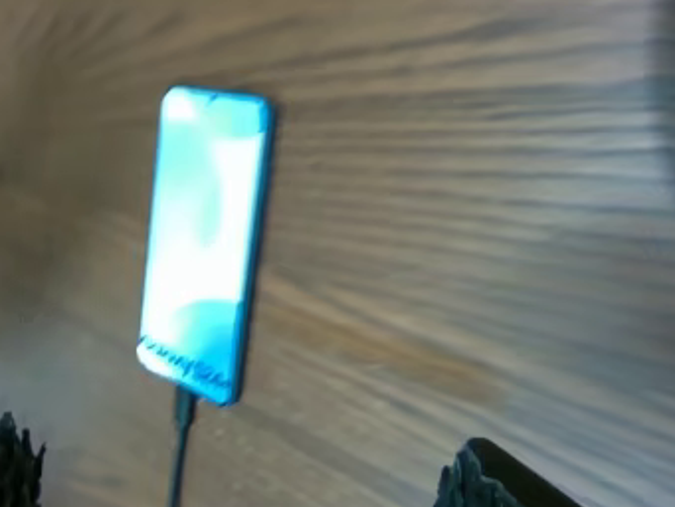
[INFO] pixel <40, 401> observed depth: 44 centimetres.
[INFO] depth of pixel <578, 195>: 24 centimetres.
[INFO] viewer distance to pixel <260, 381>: 32 centimetres.
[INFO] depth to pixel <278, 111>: 30 centimetres.
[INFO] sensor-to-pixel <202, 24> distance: 32 centimetres.
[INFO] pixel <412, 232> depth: 27 centimetres.
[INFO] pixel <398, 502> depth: 29 centimetres.
